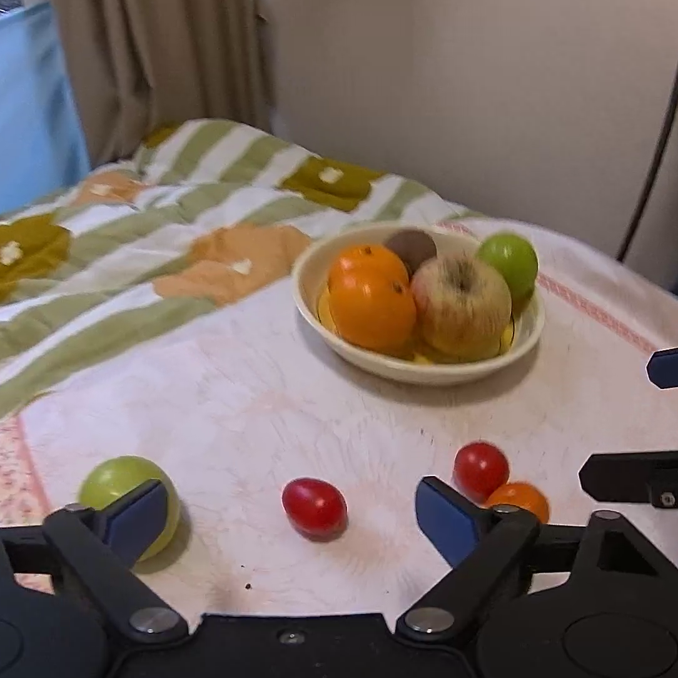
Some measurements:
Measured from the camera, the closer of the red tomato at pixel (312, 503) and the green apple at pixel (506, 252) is the red tomato.
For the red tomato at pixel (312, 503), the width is 3 cm.
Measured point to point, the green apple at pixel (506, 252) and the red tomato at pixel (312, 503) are 24 cm apart.
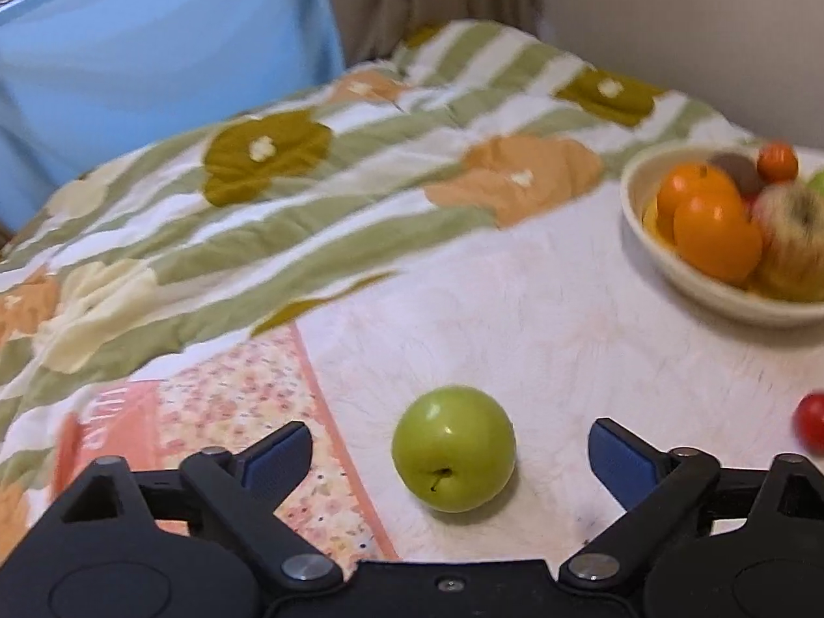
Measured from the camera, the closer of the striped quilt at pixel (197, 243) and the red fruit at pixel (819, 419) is the red fruit.
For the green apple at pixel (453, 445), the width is 5 cm.
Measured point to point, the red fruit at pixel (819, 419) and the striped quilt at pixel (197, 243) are 76 cm apart.
